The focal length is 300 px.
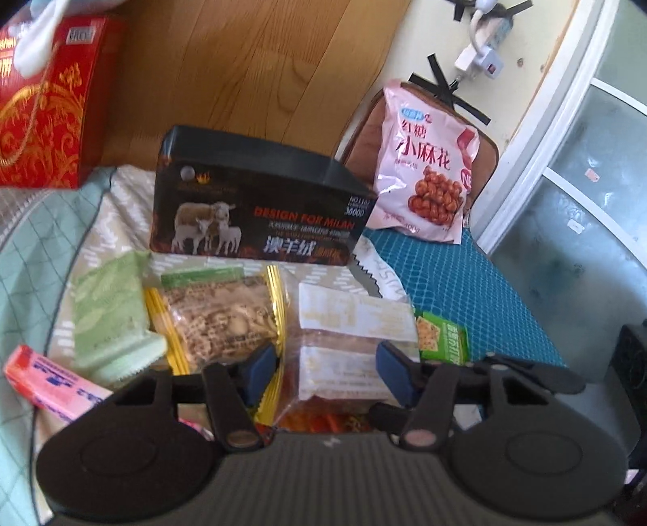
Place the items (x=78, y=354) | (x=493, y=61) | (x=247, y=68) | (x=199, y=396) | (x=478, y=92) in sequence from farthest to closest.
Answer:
(x=478, y=92)
(x=493, y=61)
(x=247, y=68)
(x=78, y=354)
(x=199, y=396)

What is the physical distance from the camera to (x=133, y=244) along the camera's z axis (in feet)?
0.680

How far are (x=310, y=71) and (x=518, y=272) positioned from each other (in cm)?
58.4

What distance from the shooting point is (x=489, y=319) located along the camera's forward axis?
0.358 metres

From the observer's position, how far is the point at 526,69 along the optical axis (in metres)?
0.442

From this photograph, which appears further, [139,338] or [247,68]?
[247,68]

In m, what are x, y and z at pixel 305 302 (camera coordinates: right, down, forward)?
(-0.014, 0.013, 0.162)

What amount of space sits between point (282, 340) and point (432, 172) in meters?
0.373

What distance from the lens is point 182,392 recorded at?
8.3 cm

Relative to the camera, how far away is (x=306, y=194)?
0.811 feet

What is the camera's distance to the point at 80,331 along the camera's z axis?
0.412 ft

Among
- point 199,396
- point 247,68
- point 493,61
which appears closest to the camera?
point 199,396

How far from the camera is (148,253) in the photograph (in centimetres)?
19.5

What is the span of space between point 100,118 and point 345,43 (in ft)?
1.097

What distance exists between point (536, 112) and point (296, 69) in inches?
21.92

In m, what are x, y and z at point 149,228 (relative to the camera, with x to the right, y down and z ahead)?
(-0.167, -0.045, 0.238)

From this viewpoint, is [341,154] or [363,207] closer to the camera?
[363,207]

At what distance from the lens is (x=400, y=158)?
1.327 feet

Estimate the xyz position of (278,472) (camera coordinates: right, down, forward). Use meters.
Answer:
(-0.010, 0.037, 0.048)

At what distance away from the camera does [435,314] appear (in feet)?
0.996

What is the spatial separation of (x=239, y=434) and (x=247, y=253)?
0.216 metres

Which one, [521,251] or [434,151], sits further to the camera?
[521,251]

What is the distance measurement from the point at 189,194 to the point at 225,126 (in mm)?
229
